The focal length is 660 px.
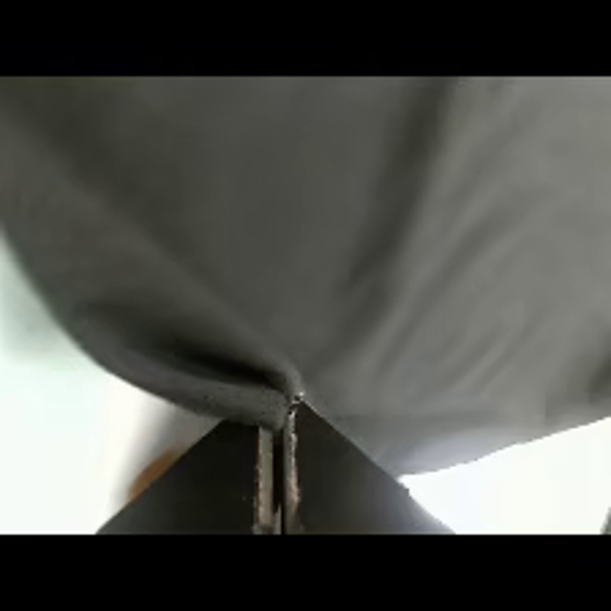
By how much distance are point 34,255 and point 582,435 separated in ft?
1.638

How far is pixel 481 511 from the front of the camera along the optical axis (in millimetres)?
438

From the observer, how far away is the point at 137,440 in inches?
8.89

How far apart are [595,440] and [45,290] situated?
0.534 metres

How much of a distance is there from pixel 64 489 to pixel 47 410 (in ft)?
0.095

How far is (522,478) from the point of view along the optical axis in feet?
1.559

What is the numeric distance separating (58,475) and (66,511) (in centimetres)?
1.4

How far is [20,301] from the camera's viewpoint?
182 millimetres

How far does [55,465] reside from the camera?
0.669 ft

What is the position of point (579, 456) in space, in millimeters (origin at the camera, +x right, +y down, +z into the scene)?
(250, 120, 555)

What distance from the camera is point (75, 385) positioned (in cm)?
20.2

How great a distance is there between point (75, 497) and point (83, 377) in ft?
0.135

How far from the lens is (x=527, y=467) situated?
47.8 cm

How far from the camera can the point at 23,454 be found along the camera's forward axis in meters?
0.195

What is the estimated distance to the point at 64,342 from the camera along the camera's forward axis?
19.5 cm

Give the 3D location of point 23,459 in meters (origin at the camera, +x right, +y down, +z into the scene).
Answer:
(-0.078, 0.043, 0.195)

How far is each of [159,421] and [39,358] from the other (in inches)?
2.14

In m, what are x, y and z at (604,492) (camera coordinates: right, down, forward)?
(0.310, 0.172, 0.637)
